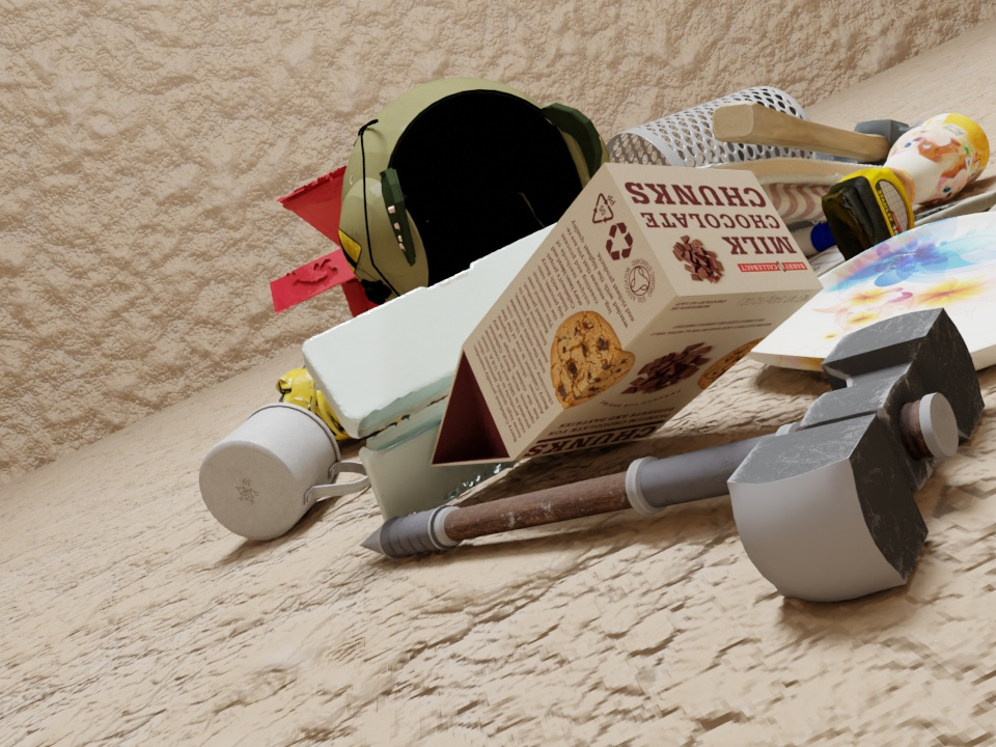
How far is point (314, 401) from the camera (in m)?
0.815
